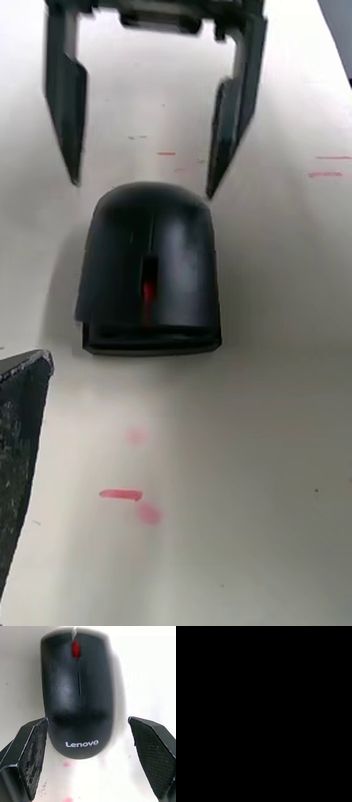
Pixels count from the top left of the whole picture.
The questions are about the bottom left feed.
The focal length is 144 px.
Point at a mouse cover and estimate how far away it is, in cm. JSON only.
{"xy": [76, 688], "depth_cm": 10.9}
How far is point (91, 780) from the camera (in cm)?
14.8
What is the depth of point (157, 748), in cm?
6.9
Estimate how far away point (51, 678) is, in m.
0.112
